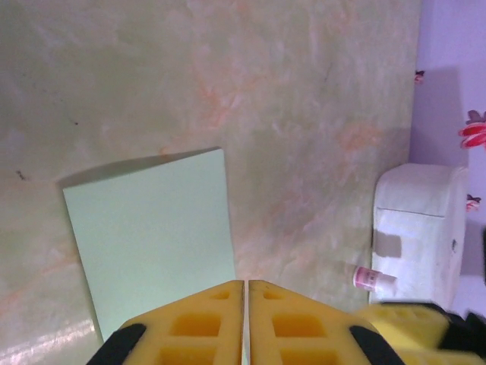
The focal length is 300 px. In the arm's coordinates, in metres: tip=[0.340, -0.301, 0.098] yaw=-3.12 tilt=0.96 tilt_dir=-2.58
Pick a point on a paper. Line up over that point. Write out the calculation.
Paper: at (150, 227)
Spot straight below the gripper: (118, 232)
Error right in the picture ≈ 0.018 m
Error up in the picture ≈ 0.000 m
Picture right, in the arm's axes = (cos(yaw), sin(yaw)) = (cos(-3.12), sin(-3.12)) = (-1.000, -0.022)
Picture up, in the arm's axes = (-sin(yaw), cos(yaw)) = (0.022, -1.000)
Move = error right × picture right + error up × picture up = 0.018 × (-1.000, -0.022) + 0.000 × (0.022, -1.000) = (-0.018, 0.000) m
New position = tip + move = (0.340, -0.301) + (-0.018, 0.000) = (0.322, -0.301) m
Distance to move = √((-0.018)² + 0.000²) = 0.018 m
Already lined up (within 0.02 m)? 0.018 < 0.02, so yes
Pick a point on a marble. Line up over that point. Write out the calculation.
Marble: at (298, 85)
Spot straight below the gripper: (118, 232)
Error right in the picture ≈ 0.162 m
Error up in the picture ≈ 0.102 m
Picture right, in the arm's axes = (cos(yaw), sin(yaw)) = (cos(-3.12), sin(-3.12)) = (-1.000, -0.022)
Picture up, in the arm's axes = (-sin(yaw), cos(yaw)) = (0.022, -1.000)
Move = error right × picture right + error up × picture up = 0.162 × (-1.000, -0.022) + 0.102 × (0.022, -1.000) = (-0.160, -0.106) m
New position = tip + move = (0.340, -0.301) + (-0.160, -0.106) = (0.180, -0.407) m
Distance to move = √((-0.160)² + (-0.106)²) = 0.192 m
Already lined up (within 0.02 m)? 0.192 ≥ 0.02, so no
